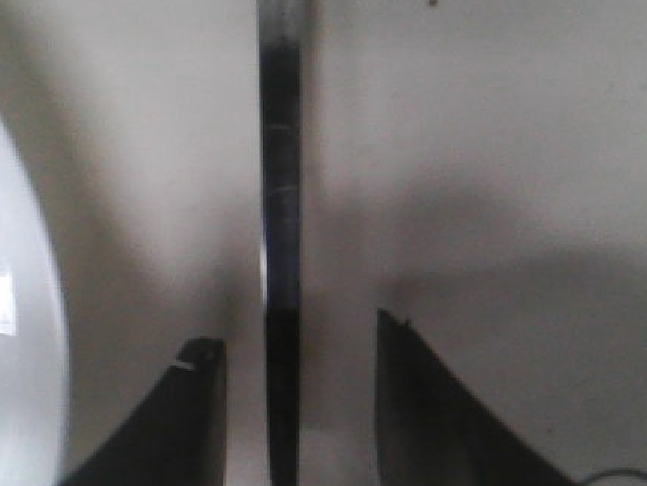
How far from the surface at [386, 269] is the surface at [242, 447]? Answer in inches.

Somewhere around 1.7 in.

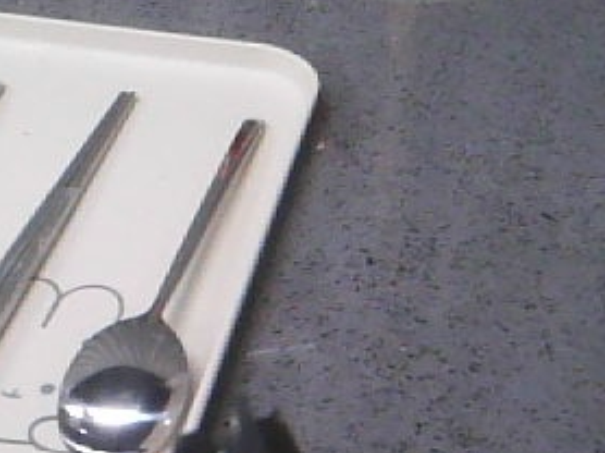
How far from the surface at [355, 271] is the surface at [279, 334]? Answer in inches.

Somewhere around 1.6 in.

